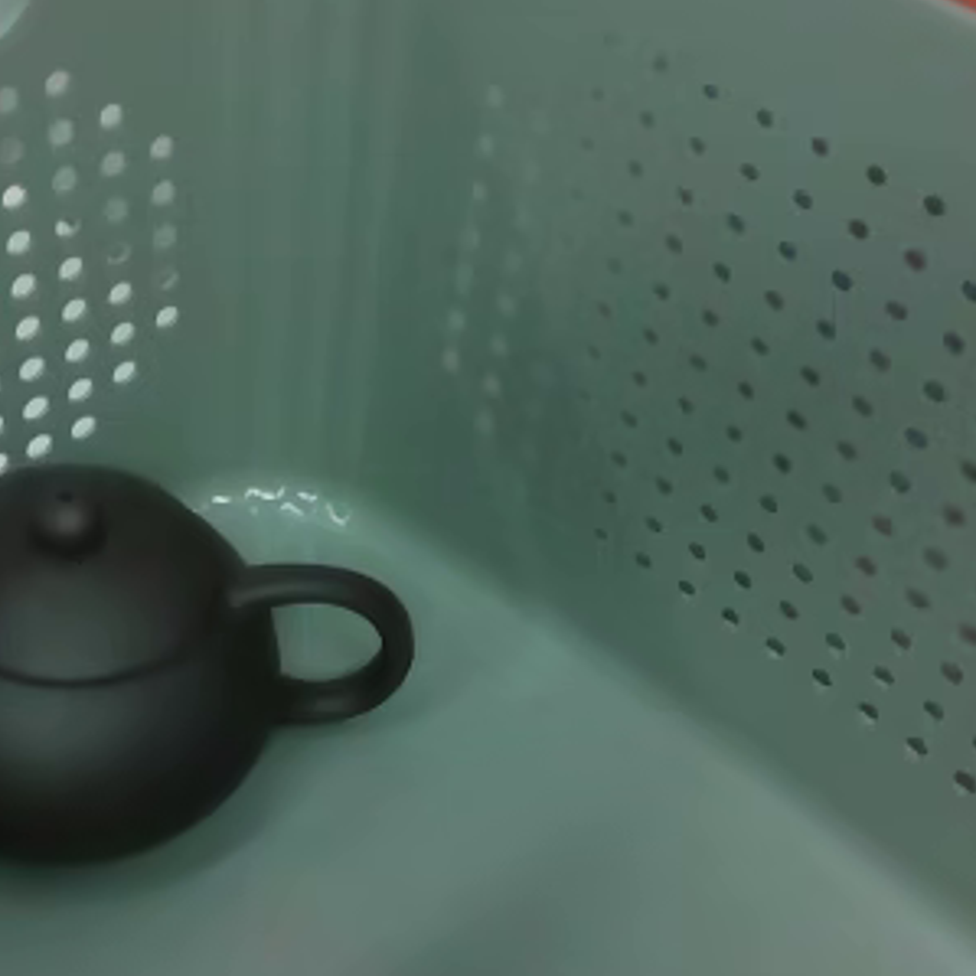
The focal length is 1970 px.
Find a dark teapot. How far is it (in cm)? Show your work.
Location: (57, 677)
Endpoints: (33, 470), (193, 820)
Apparent size = √((193 - 33)² + (820 - 470)²) = 385 px
Real size ≈ 7.1 cm
Depth = focal length × real size / apparent size = 1970 × 7.1 / 385 = 36.3 cm
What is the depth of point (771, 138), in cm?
31.6
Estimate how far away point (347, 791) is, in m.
0.392
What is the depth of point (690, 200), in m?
0.335
